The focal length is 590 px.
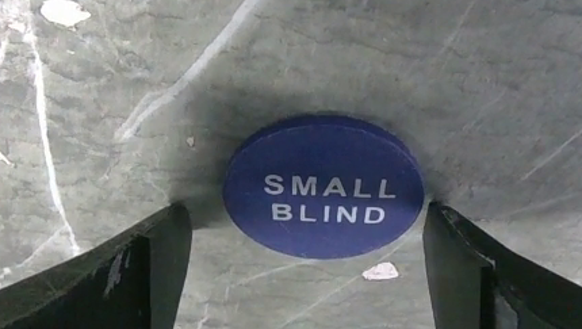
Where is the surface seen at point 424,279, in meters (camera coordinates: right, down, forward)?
(0.039, 0.033, 0.170)

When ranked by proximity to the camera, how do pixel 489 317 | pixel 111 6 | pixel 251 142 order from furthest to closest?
pixel 251 142, pixel 111 6, pixel 489 317

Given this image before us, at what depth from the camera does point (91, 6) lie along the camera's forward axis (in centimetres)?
11.0

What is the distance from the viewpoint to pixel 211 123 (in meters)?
0.130

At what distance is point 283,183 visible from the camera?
5.37 inches

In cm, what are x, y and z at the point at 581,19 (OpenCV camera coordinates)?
(5.5, -2.7, 10.6)

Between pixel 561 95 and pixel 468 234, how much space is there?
36 mm

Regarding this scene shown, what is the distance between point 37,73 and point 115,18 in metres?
0.023

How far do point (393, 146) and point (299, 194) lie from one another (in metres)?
0.025

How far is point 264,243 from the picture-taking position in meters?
0.152

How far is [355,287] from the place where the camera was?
175 mm

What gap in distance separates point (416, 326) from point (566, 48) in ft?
0.360

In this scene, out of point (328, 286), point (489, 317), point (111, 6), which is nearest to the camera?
point (489, 317)

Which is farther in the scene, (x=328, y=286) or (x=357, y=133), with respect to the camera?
(x=328, y=286)

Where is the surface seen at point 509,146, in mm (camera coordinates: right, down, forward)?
(50, -4, 130)

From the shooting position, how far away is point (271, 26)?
0.111 meters

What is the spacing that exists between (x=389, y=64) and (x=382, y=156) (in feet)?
0.075

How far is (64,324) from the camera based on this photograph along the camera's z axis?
0.275 ft

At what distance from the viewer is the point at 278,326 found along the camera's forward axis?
193 millimetres

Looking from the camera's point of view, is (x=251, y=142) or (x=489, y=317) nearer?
(x=489, y=317)

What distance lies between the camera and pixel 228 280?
0.174m

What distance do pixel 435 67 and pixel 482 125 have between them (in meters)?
0.020

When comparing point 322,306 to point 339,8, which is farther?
point 322,306
